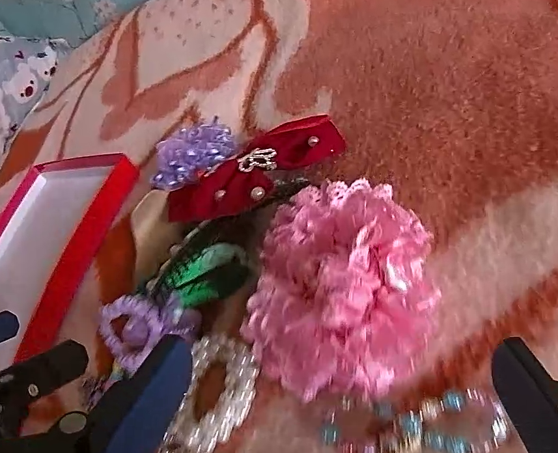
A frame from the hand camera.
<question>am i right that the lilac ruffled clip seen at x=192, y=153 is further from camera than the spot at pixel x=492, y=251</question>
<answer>Yes.</answer>
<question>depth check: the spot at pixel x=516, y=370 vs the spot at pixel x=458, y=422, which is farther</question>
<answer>spot at pixel x=458, y=422</answer>
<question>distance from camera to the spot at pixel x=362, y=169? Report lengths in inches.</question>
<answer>9.4</answer>
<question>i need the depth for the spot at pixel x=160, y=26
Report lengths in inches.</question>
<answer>18.9</answer>
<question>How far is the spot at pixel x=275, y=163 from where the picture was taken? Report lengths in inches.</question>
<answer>10.1</answer>
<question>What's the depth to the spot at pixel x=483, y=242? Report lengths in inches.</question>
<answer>6.6</answer>
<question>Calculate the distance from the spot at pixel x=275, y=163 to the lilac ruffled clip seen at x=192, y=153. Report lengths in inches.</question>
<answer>2.5</answer>
